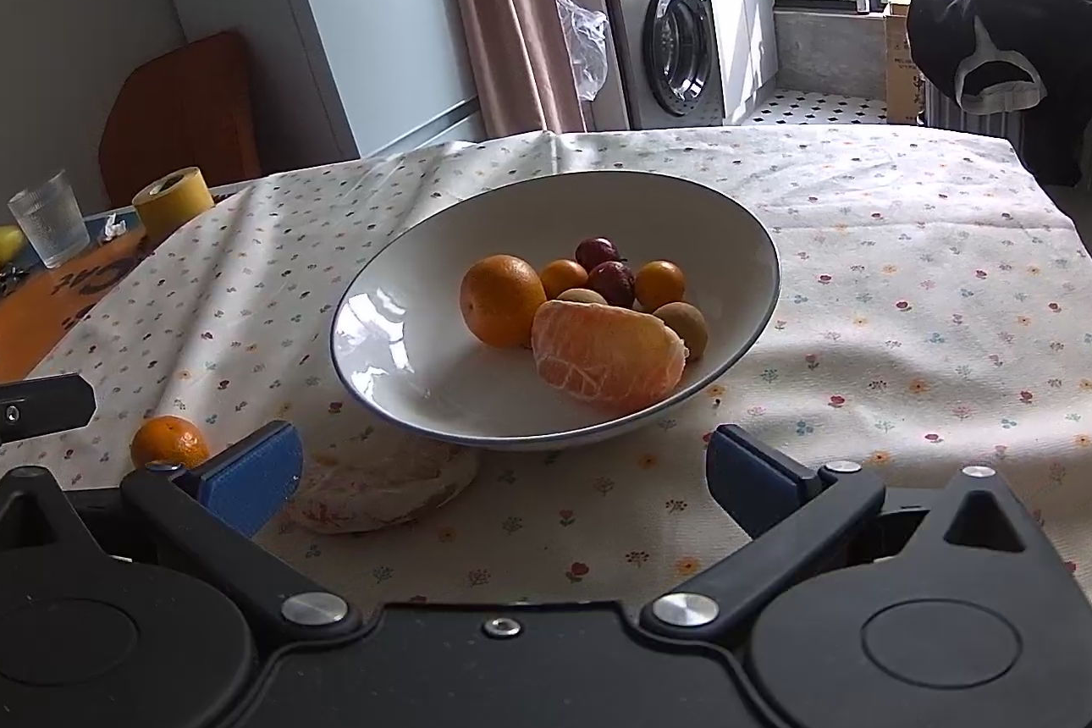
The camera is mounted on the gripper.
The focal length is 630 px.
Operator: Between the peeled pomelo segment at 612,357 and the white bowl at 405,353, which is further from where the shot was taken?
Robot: The white bowl
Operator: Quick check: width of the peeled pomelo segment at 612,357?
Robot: 38 mm
